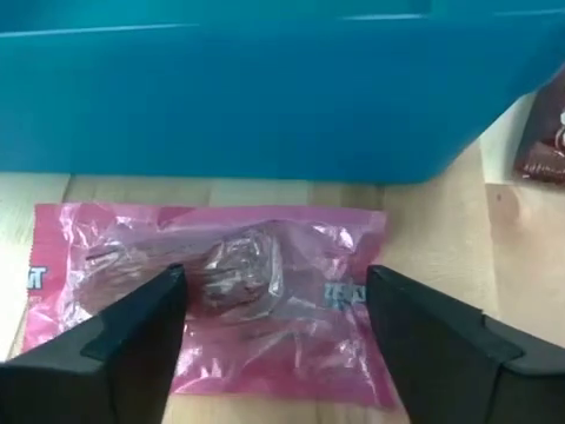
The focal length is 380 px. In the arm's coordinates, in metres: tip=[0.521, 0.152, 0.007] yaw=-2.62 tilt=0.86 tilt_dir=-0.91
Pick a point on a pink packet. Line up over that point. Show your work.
Pink packet: pixel (280, 343)
Where the gripper would land: (278, 282)
Error right in the picture ≈ 0.000 m
Error up in the picture ≈ -0.017 m
Picture right, in the arm's axes = (cos(yaw), sin(yaw)) = (cos(-2.62), sin(-2.62)) = (-0.867, -0.498)
Picture up, in the arm's axes = (-sin(yaw), cos(yaw)) = (0.498, -0.867)
Move = error right * picture right + error up * picture up = 0.000 * (-0.867, -0.498) + (-0.017) * (0.498, -0.867) = (-0.008, 0.015) m
New position = tip + move = (0.521, 0.152) + (-0.008, 0.015) = (0.513, 0.167) m
Distance to move = sqrt((-0.008)^2 + 0.015^2) = 0.017 m
Lined up already (within 0.02 m)? 0.017 < 0.02, so yes
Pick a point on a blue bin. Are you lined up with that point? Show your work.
Blue bin: pixel (346, 90)
Where the gripper would land: (278, 282)
Error right in the picture ≈ 0.021 m
Error up in the picture ≈ 0.030 m
Picture right, in the arm's axes = (cos(yaw), sin(yaw)) = (cos(-2.62), sin(-2.62)) = (-0.867, -0.498)
Picture up, in the arm's axes = (-sin(yaw), cos(yaw)) = (0.498, -0.867)
Move = error right * picture right + error up * picture up = 0.021 * (-0.867, -0.498) + 0.030 * (0.498, -0.867) = (-0.003, -0.036) m
New position = tip + move = (0.521, 0.152) + (-0.003, -0.036) = (0.518, 0.116) m
Distance to move = sqrt((-0.003)^2 + (-0.036)^2) = 0.036 m
Lined up (within 0.02 m)? 0.036 >= 0.02, so no
